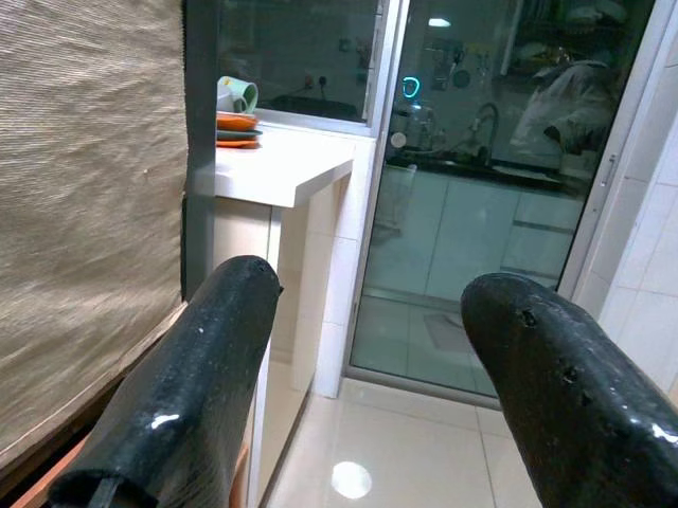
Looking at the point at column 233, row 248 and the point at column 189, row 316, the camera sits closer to the point at column 189, row 316.
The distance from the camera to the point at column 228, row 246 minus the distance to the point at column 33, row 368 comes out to sixteen inches.
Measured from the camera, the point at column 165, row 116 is sixteen inches away.
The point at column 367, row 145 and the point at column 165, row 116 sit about twenty-nine inches from each other.
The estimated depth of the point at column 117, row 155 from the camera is thirteen inches.
